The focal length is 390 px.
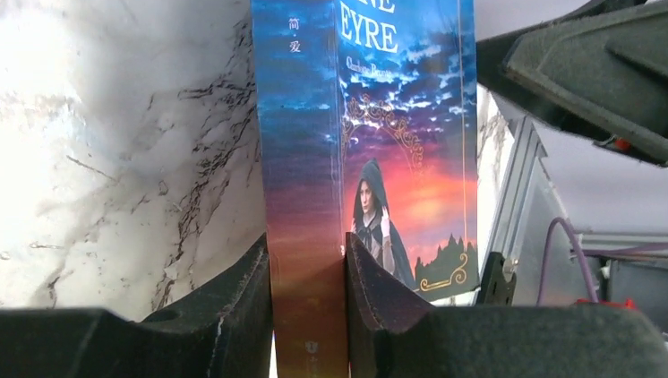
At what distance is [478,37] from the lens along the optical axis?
484 mm

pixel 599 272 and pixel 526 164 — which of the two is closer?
pixel 526 164

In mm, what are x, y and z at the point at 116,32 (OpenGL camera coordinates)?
(-106, 77, -188)

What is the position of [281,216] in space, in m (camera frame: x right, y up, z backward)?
(-0.015, -0.008, -0.113)

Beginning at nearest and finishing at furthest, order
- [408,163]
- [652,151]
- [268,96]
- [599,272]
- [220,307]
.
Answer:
[220,307] → [268,96] → [652,151] → [408,163] → [599,272]

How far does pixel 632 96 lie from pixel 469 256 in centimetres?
11.3

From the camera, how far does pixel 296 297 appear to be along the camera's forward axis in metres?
0.117

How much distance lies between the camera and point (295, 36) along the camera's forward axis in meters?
0.109

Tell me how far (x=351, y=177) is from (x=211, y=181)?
0.317ft

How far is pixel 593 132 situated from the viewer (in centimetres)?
20.5

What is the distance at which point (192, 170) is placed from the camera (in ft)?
0.694

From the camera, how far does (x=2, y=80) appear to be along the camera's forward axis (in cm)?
15.6

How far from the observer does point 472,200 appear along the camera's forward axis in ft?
0.720

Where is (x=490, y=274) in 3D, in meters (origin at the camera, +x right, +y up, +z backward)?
(0.183, -0.100, -0.452)

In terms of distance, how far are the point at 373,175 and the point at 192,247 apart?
0.108 m

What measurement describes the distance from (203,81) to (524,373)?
8.70 inches

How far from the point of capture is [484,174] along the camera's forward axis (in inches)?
18.34

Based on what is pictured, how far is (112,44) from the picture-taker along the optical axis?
18.6 cm

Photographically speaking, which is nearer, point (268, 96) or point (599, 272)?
point (268, 96)

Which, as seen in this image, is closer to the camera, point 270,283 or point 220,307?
point 220,307

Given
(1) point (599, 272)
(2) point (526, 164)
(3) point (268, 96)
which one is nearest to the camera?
(3) point (268, 96)

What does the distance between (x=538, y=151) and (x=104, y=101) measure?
1.913 feet

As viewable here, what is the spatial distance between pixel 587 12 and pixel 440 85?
3.41 inches
